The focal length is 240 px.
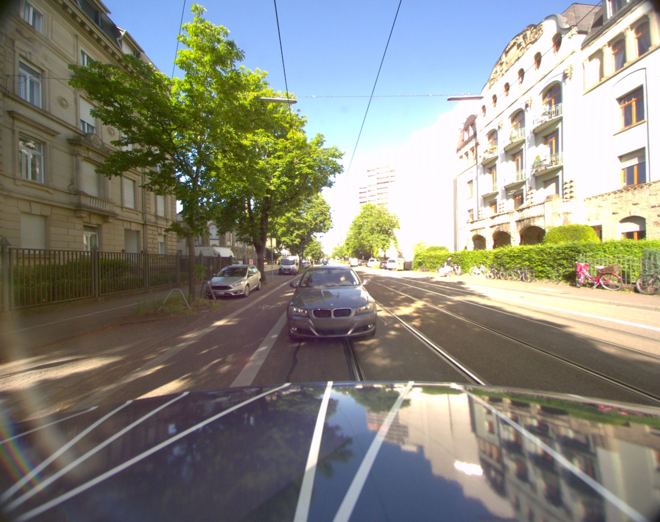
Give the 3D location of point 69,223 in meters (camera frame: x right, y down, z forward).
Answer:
(-14.79, -2.16, 13.69)

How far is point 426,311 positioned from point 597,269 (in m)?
8.27

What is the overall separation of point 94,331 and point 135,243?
1650cm

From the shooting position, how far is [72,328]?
617 cm

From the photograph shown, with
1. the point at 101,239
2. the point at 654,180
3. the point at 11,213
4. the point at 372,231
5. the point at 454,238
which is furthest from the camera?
the point at 372,231

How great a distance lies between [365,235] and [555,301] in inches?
1634

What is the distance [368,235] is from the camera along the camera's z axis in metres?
47.8

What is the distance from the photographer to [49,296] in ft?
24.9

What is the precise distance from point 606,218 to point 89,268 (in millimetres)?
27722

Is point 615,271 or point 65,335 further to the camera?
point 615,271

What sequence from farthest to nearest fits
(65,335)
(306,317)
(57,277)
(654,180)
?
(654,180)
(57,277)
(65,335)
(306,317)

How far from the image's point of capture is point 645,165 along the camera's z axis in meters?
12.9

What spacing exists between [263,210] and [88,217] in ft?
34.3

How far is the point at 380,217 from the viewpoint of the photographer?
43821 millimetres

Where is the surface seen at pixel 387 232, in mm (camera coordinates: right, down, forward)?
(10692, -5267, 44415)

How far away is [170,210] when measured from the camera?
22642 millimetres

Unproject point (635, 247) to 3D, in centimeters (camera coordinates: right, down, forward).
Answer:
(1387, -62, 1079)

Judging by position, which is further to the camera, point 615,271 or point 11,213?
point 11,213

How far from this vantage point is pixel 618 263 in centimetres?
1075

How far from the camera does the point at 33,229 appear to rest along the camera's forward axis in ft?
40.0

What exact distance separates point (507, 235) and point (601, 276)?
14.0m

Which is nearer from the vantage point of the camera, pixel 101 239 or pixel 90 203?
pixel 90 203

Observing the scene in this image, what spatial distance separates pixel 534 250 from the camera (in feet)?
42.6
